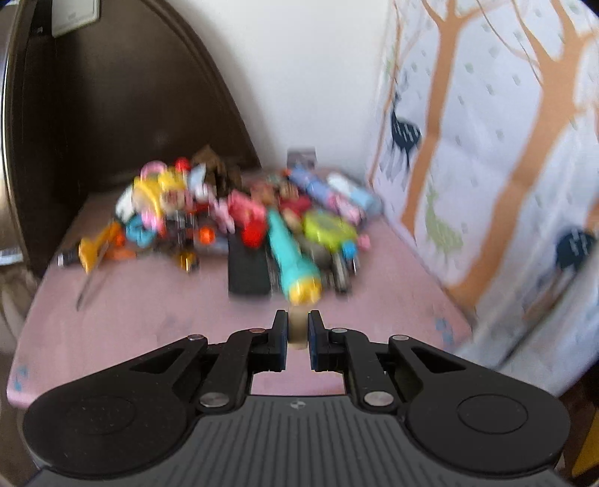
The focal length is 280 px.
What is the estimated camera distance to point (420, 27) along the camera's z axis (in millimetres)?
222

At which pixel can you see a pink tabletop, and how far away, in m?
[149, 318], 0.223 m

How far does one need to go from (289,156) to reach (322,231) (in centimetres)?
25.9

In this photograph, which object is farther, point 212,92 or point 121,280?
point 212,92

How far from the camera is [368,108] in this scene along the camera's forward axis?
0.46 m

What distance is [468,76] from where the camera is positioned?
0.613 feet

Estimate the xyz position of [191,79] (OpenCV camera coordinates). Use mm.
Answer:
(-157, -254, 340)

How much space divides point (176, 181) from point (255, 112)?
22.5 centimetres

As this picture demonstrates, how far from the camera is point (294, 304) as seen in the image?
250mm

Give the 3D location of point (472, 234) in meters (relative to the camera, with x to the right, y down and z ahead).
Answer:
(0.175, -0.015, 0.241)

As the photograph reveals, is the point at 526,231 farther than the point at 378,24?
No

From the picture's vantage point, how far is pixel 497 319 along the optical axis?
23.7 cm

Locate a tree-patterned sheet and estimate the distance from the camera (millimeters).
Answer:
(486,149), 201 millimeters

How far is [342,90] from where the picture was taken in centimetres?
43.3

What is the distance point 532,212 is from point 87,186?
620 millimetres

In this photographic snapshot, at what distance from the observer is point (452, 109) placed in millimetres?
220

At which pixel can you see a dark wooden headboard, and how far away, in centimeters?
(123, 112), 33.9 centimeters

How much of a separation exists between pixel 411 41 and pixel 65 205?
53.5 centimetres

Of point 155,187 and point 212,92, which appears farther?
point 212,92

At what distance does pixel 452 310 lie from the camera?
0.845 ft
